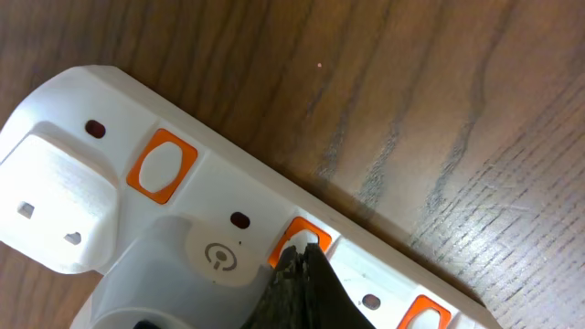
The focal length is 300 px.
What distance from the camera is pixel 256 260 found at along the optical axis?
0.300ft

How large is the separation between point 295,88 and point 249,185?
0.130 ft

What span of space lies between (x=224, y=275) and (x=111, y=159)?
54 mm

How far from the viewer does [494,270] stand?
0.124 metres

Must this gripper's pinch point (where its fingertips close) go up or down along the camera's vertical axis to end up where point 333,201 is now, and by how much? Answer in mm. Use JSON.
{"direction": "up", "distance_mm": 19}

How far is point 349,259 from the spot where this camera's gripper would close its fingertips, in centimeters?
2.4

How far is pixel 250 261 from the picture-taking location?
88 mm

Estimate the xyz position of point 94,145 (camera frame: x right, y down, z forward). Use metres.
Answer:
(-0.064, -0.006, 0.096)

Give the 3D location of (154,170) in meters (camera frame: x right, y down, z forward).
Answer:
(-0.045, 0.002, 0.099)

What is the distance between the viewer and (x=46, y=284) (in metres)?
0.155

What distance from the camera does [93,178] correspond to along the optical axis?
95mm

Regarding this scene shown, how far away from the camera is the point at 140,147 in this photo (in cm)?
9.8

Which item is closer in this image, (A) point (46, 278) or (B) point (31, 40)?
(B) point (31, 40)

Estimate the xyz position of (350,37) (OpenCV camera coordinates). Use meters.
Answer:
(0.021, -0.044, 0.103)

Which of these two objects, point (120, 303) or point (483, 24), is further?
point (483, 24)

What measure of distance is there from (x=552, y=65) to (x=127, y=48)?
0.152 meters

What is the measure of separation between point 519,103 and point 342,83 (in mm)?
63

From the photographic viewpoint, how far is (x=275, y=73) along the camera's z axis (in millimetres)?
109

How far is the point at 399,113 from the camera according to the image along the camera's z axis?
110mm

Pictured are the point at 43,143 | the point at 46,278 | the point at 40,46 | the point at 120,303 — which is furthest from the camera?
the point at 46,278

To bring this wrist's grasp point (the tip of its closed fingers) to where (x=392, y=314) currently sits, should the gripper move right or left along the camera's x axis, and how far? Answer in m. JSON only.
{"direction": "right", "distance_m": 0.038}

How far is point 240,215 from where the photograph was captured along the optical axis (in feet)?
0.332

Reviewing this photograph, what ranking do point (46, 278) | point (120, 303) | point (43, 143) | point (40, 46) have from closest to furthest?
point (120, 303), point (43, 143), point (40, 46), point (46, 278)

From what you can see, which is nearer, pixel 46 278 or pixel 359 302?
pixel 359 302

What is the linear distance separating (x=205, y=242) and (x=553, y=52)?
129mm

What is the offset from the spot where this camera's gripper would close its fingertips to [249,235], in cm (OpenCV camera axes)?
(-1.4, -1.0, 0.6)

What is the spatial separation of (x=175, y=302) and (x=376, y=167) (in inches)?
3.27
